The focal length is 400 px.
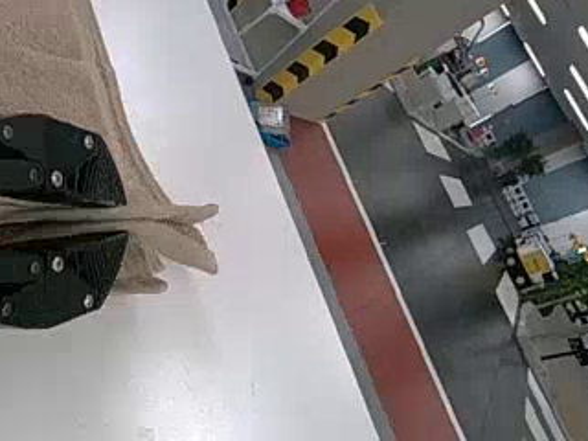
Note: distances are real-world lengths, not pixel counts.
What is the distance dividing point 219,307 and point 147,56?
259mm

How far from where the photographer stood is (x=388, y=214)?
3.581 meters

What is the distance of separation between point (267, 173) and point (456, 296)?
13.737 feet

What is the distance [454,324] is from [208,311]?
389.8 cm

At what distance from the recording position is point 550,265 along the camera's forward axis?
24.947 feet

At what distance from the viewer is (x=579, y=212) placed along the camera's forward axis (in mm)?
11842

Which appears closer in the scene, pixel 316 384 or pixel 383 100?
pixel 316 384

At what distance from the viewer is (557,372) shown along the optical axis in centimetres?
669.7

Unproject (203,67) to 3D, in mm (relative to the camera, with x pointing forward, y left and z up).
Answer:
(460, 107, 181)

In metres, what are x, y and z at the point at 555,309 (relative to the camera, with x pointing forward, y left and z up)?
(8.011, -4.979, -1.704)

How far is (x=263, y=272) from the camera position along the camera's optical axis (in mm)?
391

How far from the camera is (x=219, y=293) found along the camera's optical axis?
1.092 ft

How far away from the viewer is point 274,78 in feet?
7.473

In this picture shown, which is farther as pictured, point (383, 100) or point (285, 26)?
point (383, 100)

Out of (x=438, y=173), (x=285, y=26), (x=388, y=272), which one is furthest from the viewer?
(x=438, y=173)

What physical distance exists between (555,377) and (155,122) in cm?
773.3

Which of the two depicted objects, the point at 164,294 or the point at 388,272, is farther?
the point at 388,272

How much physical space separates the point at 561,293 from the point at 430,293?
203.69 inches

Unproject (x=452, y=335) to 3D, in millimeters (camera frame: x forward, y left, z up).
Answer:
(3584, -1372, -999)

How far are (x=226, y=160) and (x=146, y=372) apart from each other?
235 mm

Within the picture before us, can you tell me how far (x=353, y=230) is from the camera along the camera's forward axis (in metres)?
2.834

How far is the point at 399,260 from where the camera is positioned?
330.4cm

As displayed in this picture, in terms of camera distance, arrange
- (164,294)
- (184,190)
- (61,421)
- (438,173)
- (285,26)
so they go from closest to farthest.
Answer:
(61,421), (164,294), (184,190), (285,26), (438,173)
